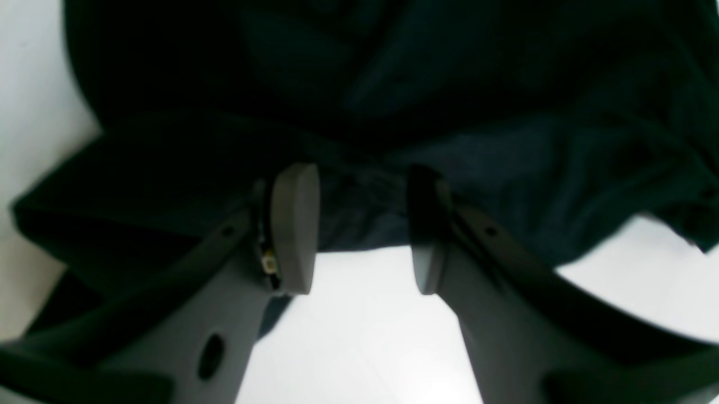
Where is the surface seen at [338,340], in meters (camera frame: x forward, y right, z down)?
(0.173, -0.012, 0.078)

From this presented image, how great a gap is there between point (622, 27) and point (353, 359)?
25.9cm

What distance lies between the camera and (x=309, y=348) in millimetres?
171

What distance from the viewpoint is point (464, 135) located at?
18.0 centimetres

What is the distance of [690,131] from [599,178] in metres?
0.068

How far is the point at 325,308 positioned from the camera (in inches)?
6.86

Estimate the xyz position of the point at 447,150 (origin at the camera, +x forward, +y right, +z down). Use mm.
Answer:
(179, 51, -30)

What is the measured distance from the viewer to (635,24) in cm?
18.8

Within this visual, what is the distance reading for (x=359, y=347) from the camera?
6.86 inches

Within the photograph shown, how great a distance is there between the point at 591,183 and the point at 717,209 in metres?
0.082

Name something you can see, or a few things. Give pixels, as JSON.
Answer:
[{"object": "t-shirt", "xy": [449, 84]}]

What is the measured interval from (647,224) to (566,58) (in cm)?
11.8

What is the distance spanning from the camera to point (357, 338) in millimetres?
174

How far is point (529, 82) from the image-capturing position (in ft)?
0.610

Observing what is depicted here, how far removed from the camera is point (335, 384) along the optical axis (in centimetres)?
16.9
